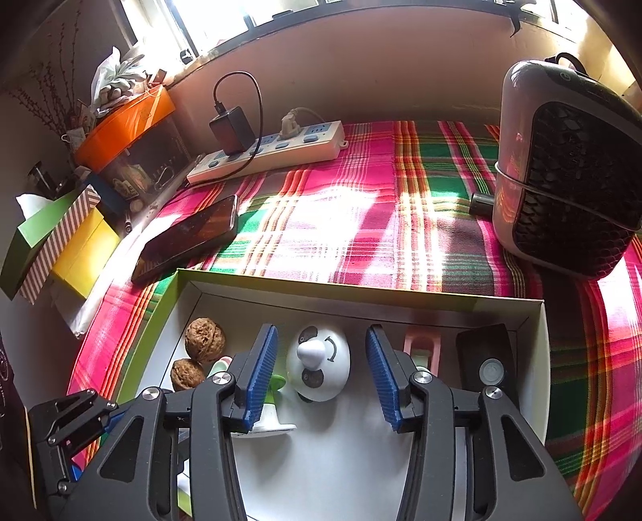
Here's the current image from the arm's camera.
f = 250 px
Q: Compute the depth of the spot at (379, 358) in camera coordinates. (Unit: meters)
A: Relative to the camera, the spot at (379, 358) sits at a depth of 0.092 meters.
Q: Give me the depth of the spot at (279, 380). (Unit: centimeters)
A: In camera coordinates, the spot at (279, 380) has a depth of 11.8 centimeters.
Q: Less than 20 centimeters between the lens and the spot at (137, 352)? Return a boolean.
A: True
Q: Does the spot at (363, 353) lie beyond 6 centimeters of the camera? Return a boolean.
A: True
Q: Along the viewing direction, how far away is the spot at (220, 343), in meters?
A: The spot at (220, 343) lies at roughly 0.147 meters from the camera.
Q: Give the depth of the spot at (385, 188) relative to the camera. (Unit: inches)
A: The distance from the camera to the spot at (385, 188) is 8.5 inches.
